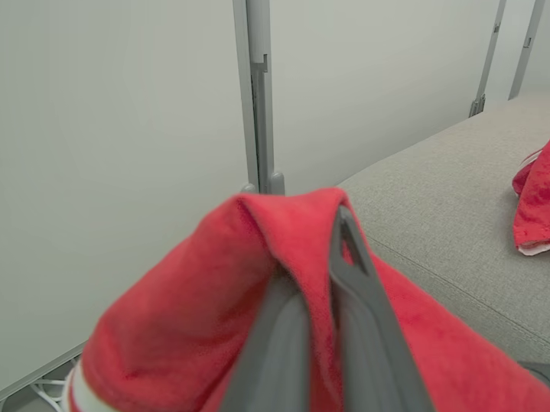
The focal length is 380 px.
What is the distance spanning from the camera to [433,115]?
123.4 centimetres

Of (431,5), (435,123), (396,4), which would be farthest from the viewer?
(435,123)

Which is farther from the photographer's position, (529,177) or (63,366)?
(63,366)

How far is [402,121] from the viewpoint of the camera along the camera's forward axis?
1116mm

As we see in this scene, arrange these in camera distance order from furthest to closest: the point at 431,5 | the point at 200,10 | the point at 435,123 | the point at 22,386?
the point at 435,123
the point at 431,5
the point at 22,386
the point at 200,10

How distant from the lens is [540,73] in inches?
47.19

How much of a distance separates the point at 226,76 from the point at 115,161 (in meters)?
0.235

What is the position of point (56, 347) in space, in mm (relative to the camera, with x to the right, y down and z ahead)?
(-364, 238, 684)

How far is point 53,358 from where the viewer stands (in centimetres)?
68.7

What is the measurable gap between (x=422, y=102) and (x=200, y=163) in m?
0.791

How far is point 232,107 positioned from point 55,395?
0.602 meters

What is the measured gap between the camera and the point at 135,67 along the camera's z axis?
57.6 centimetres

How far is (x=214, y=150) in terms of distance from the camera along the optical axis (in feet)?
2.387

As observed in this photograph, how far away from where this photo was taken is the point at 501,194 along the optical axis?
1.651ft

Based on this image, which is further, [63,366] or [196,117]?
[63,366]

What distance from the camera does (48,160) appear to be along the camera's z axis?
21.92 inches

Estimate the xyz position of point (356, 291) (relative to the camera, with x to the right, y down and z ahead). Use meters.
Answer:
(0.016, 0.017, 0.073)

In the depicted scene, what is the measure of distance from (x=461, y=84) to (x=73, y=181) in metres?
1.260

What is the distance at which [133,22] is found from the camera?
1.798ft

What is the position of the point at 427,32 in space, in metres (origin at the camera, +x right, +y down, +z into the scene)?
(0.435, -0.501, 0.997)

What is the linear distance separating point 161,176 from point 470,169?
0.526 metres

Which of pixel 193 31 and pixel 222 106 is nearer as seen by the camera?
pixel 193 31

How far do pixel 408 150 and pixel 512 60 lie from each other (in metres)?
0.960
